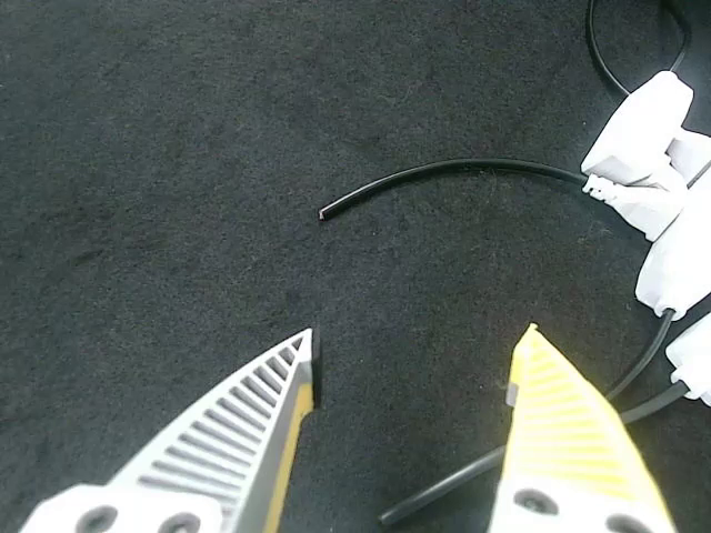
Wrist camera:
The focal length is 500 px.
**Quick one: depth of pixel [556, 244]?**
It's 22.2 centimetres away.

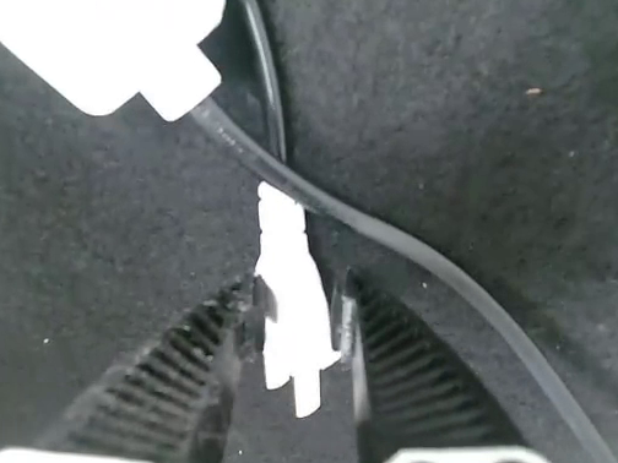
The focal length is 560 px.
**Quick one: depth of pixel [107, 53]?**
It's 8.5 centimetres away.

